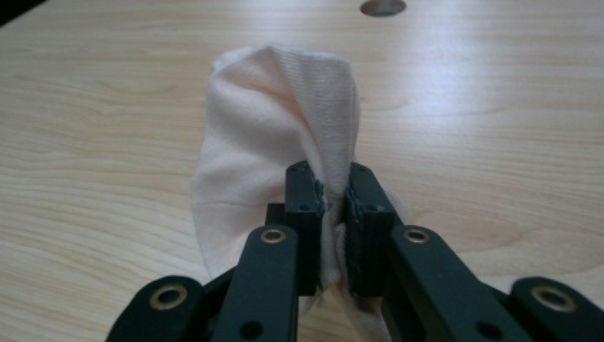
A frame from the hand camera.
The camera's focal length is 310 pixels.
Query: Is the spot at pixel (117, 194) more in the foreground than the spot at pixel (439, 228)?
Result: No
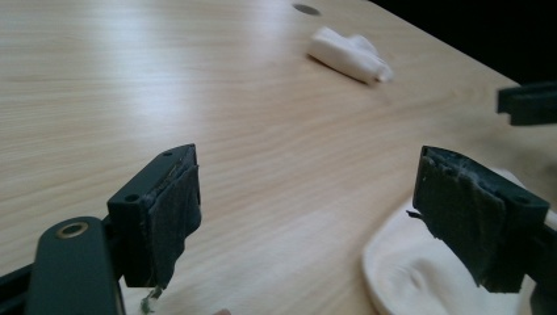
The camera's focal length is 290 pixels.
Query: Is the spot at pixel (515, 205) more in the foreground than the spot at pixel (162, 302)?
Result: Yes
